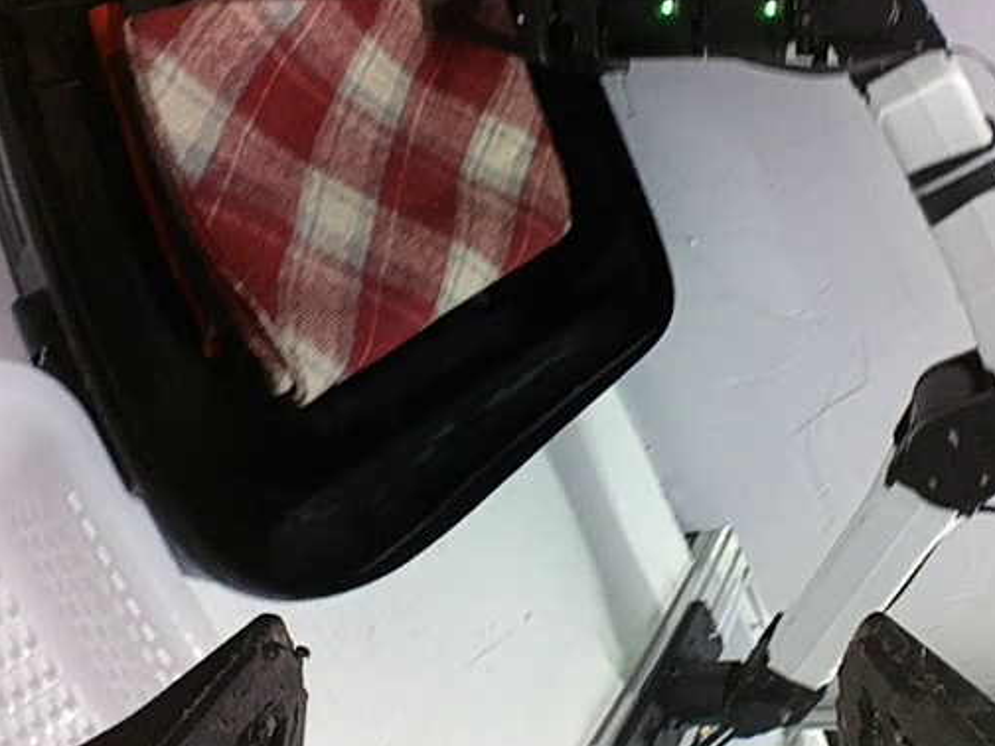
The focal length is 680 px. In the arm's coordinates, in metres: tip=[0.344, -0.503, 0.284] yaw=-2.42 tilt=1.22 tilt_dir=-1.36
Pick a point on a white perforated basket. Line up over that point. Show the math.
White perforated basket: pixel (85, 620)
Going straight down, the gripper lands at: (170, 621)
Error right in the image ~ -0.007 m
Error up in the image ~ -0.008 m
Image right, in the arm's axes = (cos(yaw), sin(yaw)) = (cos(-2.42), sin(-2.42)) = (-0.751, -0.661)
Image up, in the arm's axes = (-sin(yaw), cos(yaw)) = (0.661, -0.751)
Move = error right * image right + error up * image up = -0.007 * (-0.751, -0.661) + (-0.008) * (0.661, -0.751) = (0.000, 0.011) m
Target = tip + move = (0.344, -0.503) + (0.000, 0.011) = (0.344, -0.492) m
Distance to move = sqrt(0.000**2 + 0.011**2) = 0.011 m
Lined up already (within 0.02 m)? 0.011 < 0.02, so yes
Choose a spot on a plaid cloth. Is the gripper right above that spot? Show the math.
Plaid cloth: pixel (362, 166)
Going straight down, the gripper lands at: (170, 621)
Error right in the image ~ 0.050 m
Error up in the image ~ 0.234 m
Image right, in the arm's axes = (cos(yaw), sin(yaw)) = (cos(-2.42), sin(-2.42)) = (-0.751, -0.661)
Image up, in the arm's axes = (-sin(yaw), cos(yaw)) = (0.661, -0.751)
Move = error right * image right + error up * image up = 0.050 * (-0.751, -0.661) + 0.234 * (0.661, -0.751) = (0.117, -0.209) m
Target = tip + move = (0.344, -0.503) + (0.117, -0.209) = (0.461, -0.712) m
Distance to move = sqrt(0.117**2 + (-0.209)**2) = 0.240 m
Lined up (within 0.02 m)? 0.240 >= 0.02, so no
